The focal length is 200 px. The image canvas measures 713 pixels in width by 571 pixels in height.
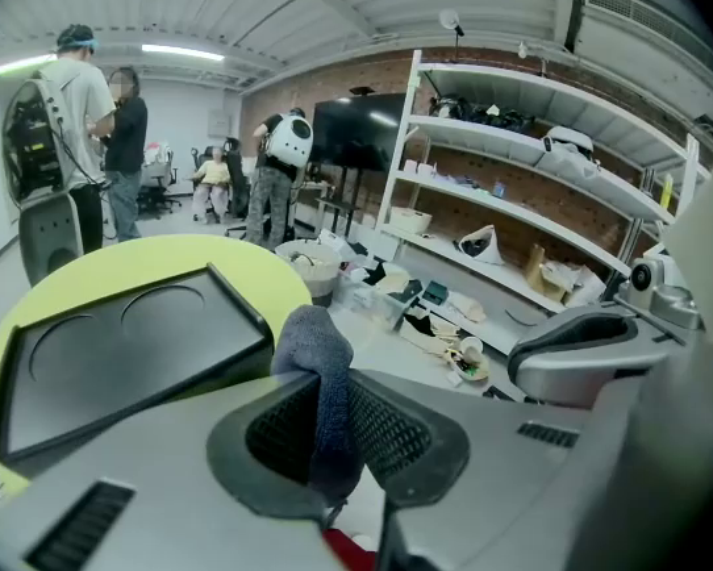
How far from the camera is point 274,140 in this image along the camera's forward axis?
4.223 feet

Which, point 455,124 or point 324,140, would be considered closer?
point 455,124

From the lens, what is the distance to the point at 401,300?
1.297 m

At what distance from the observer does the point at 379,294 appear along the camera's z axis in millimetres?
1341

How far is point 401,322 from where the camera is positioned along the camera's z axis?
57.46 inches

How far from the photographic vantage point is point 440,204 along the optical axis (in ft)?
6.326

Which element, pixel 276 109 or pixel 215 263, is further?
pixel 276 109

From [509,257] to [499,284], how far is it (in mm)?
283

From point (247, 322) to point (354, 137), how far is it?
86.68 inches

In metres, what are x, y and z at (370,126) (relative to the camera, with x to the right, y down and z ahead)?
(0.176, -1.522, 1.606)

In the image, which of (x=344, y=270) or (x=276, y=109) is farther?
(x=276, y=109)

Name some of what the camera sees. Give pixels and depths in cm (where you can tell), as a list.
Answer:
- box [124, 358]
- cloth [317, 369]: 9.8 cm

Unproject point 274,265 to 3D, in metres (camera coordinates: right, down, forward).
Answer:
(-0.177, -0.043, 0.404)

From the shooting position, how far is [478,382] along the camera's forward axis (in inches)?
47.71

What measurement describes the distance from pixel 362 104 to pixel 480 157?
124.7cm

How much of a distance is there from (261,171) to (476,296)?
2.368m

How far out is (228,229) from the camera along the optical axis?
7.076 feet

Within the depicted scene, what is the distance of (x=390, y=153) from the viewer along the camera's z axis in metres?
1.621
